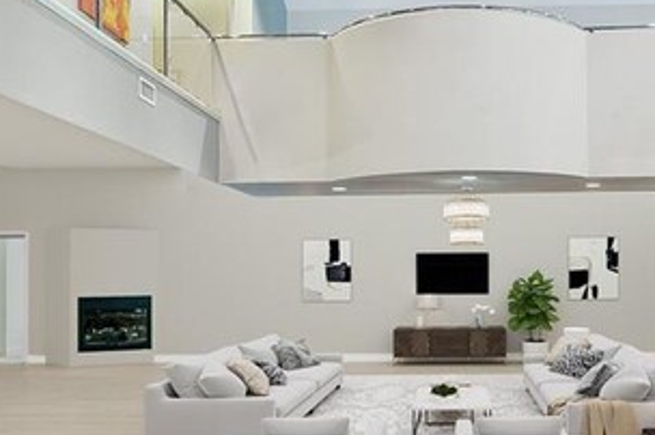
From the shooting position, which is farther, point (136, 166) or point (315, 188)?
point (136, 166)

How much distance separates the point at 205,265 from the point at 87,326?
88.9 inches

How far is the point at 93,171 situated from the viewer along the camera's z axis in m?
13.2

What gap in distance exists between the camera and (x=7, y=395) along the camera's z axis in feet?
30.9

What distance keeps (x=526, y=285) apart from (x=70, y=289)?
802cm

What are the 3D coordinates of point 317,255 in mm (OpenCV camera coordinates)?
(-114, 735, 12361)

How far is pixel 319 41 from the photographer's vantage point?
31.7 ft

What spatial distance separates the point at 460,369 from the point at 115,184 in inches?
282

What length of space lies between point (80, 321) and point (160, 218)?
2.29 metres

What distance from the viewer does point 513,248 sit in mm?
11681

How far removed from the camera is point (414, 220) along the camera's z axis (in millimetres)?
12075

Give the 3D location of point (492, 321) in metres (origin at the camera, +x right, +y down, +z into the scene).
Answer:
(3.05, 1.92, 11.54)

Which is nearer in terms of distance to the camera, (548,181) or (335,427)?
(335,427)

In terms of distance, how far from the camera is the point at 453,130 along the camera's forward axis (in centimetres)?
830

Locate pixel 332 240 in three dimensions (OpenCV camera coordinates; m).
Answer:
(0.17, 0.45, 12.34)

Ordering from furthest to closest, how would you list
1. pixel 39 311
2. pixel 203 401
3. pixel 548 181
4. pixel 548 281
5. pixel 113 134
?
1. pixel 39 311
2. pixel 548 281
3. pixel 548 181
4. pixel 113 134
5. pixel 203 401

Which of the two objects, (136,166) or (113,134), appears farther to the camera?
(136,166)

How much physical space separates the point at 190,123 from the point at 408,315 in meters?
5.10

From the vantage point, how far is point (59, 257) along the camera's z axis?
12689mm

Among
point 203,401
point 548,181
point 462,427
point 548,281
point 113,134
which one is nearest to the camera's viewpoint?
point 462,427

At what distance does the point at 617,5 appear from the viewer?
517 inches

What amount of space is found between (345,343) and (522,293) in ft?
11.2

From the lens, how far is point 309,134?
9.58 m
